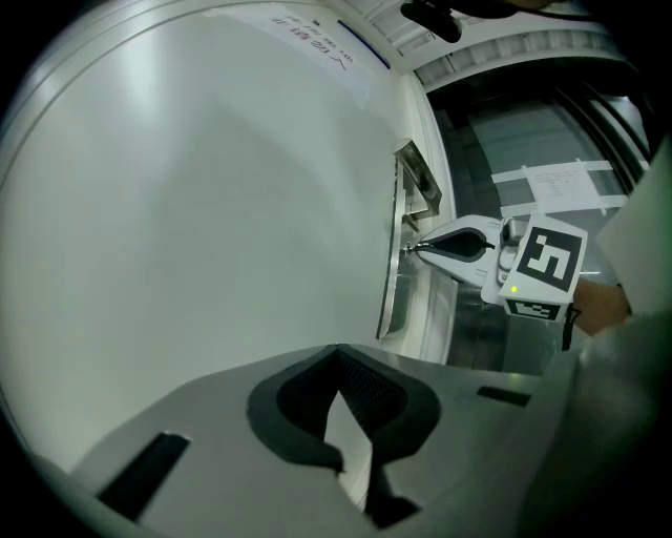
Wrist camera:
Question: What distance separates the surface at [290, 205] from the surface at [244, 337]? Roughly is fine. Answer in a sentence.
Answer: Measured in 3D, the distance from the surface at [290, 205] to the surface at [244, 337] is 0.11 m.

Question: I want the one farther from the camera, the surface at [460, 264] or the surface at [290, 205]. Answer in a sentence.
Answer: Between the surface at [460, 264] and the surface at [290, 205], the greater distance from the camera belongs to the surface at [460, 264].

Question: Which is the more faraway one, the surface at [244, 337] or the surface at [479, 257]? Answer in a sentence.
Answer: Checking the surface at [244, 337] against the surface at [479, 257], the farther from the camera turns out to be the surface at [479, 257].

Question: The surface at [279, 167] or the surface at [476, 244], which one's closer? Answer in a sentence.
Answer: Looking at the surface at [476, 244] and the surface at [279, 167], what sits nearer the lens is the surface at [279, 167].

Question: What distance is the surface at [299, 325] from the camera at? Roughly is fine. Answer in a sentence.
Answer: From the look of it, the surface at [299, 325] is 0.13 m from the camera.

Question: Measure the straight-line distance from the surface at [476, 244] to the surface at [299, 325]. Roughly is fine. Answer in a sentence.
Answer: A straight line from the surface at [476, 244] to the surface at [299, 325] would be 0.23 m long.

